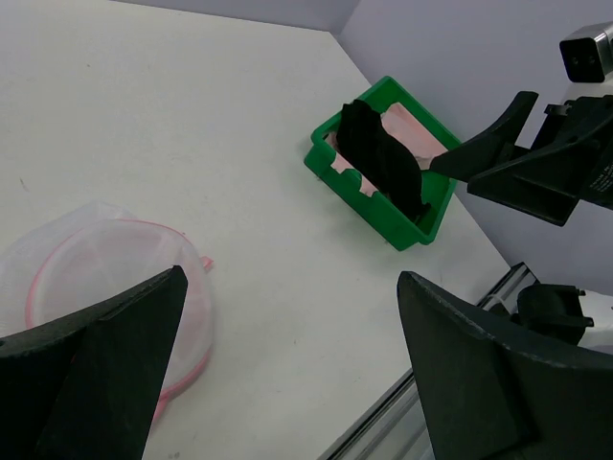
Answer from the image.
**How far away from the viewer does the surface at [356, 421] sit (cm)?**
Approximately 42 cm

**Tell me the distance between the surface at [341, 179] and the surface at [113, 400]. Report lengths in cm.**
Approximately 51 cm

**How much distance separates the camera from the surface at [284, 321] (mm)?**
Approximately 442 mm

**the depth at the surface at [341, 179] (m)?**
Approximately 0.58 m

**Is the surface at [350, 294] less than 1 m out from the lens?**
Yes

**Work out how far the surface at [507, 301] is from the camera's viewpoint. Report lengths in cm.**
Approximately 70 cm

